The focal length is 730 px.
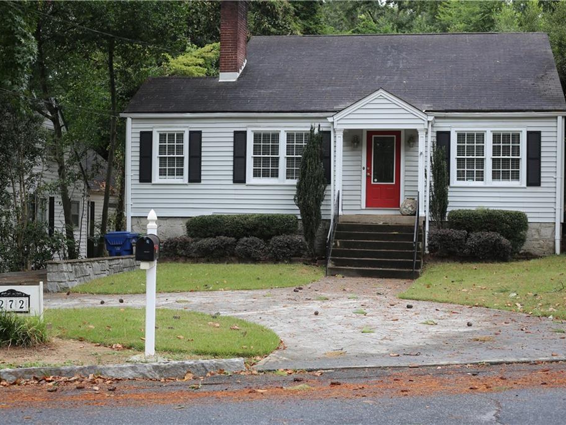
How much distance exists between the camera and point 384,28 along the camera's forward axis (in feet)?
128

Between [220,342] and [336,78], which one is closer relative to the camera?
[220,342]

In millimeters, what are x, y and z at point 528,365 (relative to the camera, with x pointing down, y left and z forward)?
(1634, -2623, 7815)

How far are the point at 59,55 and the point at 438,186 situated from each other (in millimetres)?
11329

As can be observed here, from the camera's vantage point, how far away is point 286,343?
923cm

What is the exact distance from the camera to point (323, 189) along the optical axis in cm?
1930

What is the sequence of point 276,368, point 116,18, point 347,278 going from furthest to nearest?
point 116,18, point 347,278, point 276,368

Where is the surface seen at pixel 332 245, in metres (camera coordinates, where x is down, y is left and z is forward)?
(0.82, -1.25, 18.33)

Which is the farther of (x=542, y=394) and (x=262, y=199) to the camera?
(x=262, y=199)

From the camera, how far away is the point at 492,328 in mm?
10163

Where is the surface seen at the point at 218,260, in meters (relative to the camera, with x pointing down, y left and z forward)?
(1.27, 1.72, 19.44)

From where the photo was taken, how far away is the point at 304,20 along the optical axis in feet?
116

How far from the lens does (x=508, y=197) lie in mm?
19560

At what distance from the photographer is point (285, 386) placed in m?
7.08

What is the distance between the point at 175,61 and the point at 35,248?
1062cm

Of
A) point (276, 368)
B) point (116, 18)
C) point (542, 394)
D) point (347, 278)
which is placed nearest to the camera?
point (542, 394)

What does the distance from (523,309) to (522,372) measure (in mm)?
4482

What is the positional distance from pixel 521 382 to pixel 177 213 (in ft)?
49.3

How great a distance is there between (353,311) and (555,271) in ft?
21.6

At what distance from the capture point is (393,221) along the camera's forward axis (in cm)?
1931

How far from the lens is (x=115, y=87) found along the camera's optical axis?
24862 mm

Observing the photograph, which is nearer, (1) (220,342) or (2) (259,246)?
(1) (220,342)

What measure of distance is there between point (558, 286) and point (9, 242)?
1397cm
